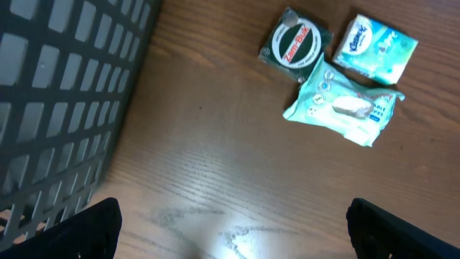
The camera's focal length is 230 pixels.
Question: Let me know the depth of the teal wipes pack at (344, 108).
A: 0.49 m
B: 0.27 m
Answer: B

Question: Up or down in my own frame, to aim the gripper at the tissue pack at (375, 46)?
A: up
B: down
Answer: A

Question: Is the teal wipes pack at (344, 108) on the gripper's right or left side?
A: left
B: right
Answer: B

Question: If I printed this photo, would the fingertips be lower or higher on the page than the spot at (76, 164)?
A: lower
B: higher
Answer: A

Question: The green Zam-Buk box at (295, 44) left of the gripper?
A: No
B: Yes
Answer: A

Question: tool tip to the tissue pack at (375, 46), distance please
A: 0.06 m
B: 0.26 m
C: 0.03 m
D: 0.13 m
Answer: B

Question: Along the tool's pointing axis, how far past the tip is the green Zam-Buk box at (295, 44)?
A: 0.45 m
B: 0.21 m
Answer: B

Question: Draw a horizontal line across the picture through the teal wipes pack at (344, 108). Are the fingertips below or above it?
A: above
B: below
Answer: B

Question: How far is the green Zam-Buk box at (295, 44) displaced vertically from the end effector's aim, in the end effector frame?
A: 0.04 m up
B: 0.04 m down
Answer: A

